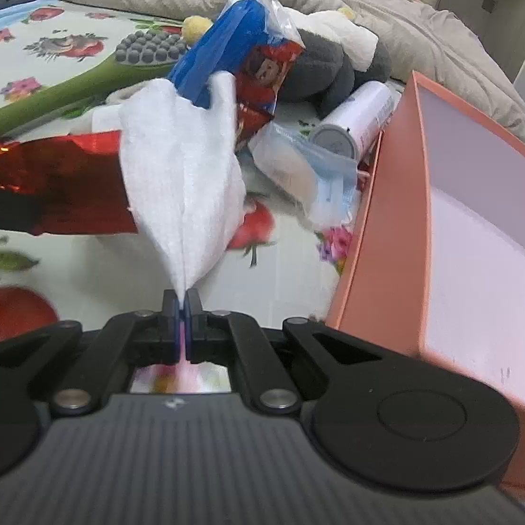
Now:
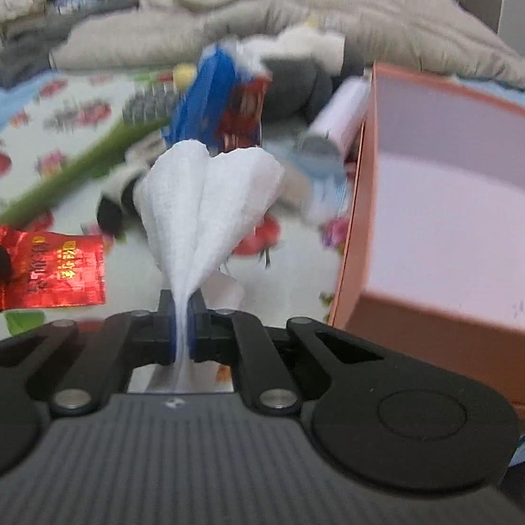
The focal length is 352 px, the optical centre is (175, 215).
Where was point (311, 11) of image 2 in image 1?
[344, 4]
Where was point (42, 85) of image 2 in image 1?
[36, 9]
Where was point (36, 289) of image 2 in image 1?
moved
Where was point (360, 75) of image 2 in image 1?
[383, 82]
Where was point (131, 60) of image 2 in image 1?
[138, 3]
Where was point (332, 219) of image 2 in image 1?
[334, 227]
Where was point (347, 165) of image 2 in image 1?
[359, 172]
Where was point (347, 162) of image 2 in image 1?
[359, 169]
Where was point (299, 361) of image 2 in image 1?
on the gripper
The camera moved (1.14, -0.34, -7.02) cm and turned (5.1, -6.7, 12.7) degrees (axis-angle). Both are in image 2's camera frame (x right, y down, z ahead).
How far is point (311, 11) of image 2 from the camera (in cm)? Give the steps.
Match in image 1: (344, 4)
Lens distortion: too large to triangulate
Estimated depth ≈ 61.5 cm
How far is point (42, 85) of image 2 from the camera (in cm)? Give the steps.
Match in image 1: (36, 9)
Lens distortion: too large to triangulate
Estimated depth ≈ 68.9 cm
